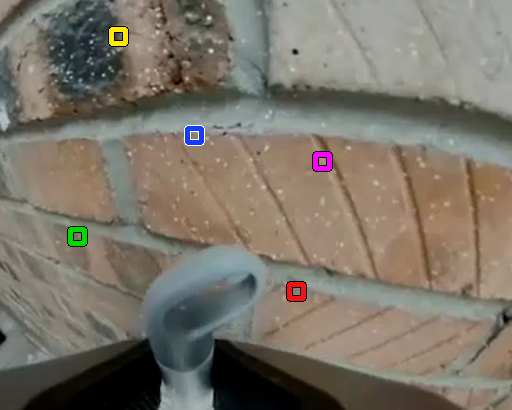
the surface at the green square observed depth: 127 mm
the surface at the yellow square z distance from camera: 65 mm
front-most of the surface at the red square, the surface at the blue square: The surface at the blue square
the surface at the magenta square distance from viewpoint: 72 mm
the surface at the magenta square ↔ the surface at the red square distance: 56 mm
